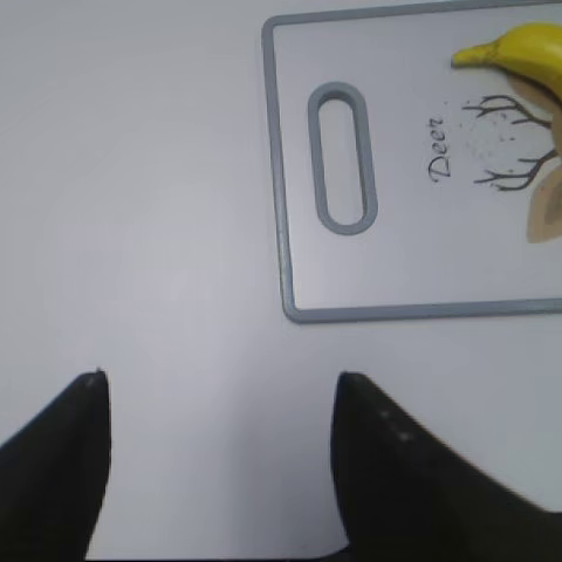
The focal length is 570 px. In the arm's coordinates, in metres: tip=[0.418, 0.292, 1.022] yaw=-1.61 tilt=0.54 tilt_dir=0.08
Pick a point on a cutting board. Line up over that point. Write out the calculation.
Cutting board: at (447, 237)
Spot straight below the gripper: (243, 383)
Offset right in the image ≈ 0.134 m
Offset up in the image ≈ 0.095 m
Image right, in the arm's axes = (cos(yaw), sin(yaw)) = (cos(-1.61), sin(-1.61)) = (-0.039, -0.999)
Image up, in the arm's axes = (-sin(yaw), cos(yaw)) = (0.999, -0.039)
Move = offset right × image right + offset up × image up = 0.134 × (-0.039, -0.999) + 0.095 × (0.999, -0.039) = (0.090, -0.138) m
New position = tip + move = (0.418, 0.292) + (0.090, -0.138) = (0.508, 0.154) m
Distance to move = √(0.090² + (-0.138)²) = 0.165 m
Lined up already (within 0.02 m)? 0.165 ≥ 0.02, so no
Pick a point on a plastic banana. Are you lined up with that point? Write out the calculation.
Plastic banana: at (539, 52)
Spot straight below the gripper: (243, 383)
Offset right in the image ≈ 0.191 m
Offset up in the image ≈ 0.212 m
Image right, in the arm's axes = (cos(yaw), sin(yaw)) = (cos(-1.61), sin(-1.61)) = (-0.039, -0.999)
Image up, in the arm's axes = (-sin(yaw), cos(yaw)) = (0.999, -0.039)
Move = offset right × image right + offset up × image up = 0.191 × (-0.039, -0.999) + 0.212 × (0.999, -0.039) = (0.204, -0.199) m
New position = tip + move = (0.418, 0.292) + (0.204, -0.199) = (0.622, 0.093) m
Distance to move = √(0.204² + (-0.199)²) = 0.285 m
Lined up (within 0.02 m)? 0.285 ≥ 0.02, so no
